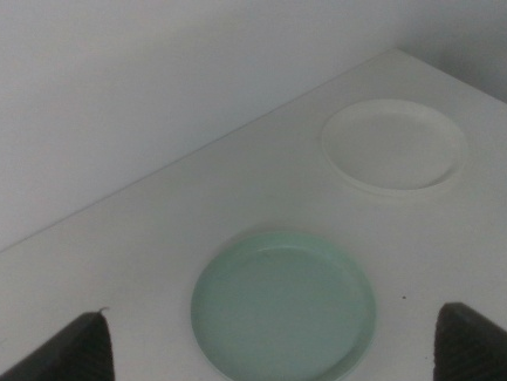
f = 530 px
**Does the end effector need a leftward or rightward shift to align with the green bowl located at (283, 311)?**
right

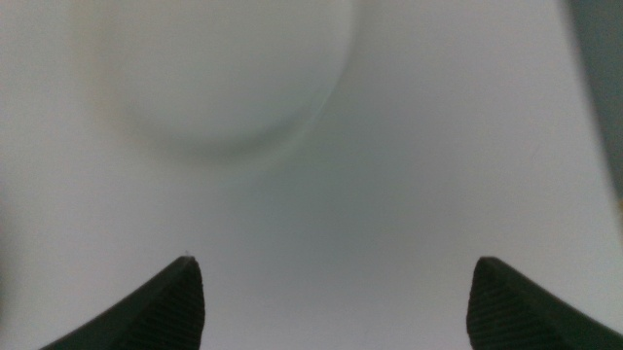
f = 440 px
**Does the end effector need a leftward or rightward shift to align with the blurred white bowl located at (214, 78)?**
left

